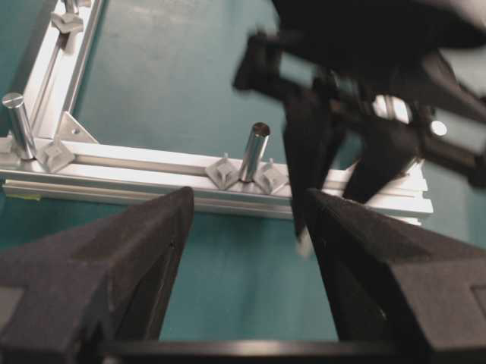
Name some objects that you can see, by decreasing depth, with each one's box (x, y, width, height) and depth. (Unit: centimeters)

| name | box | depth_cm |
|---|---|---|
| silver metal clamp block | [51, 12, 33, 22] | 38.9 |
| silver metal clamp block | [254, 158, 35, 37] | 33.7 |
| silver metal clamp block | [205, 153, 34, 37] | 33.2 |
| silver metal clamp block | [36, 139, 39, 34] | 31.6 |
| silver metal cylinder | [239, 123, 31, 59] | 30.0 |
| silver metal cylinder | [2, 93, 34, 67] | 29.0 |

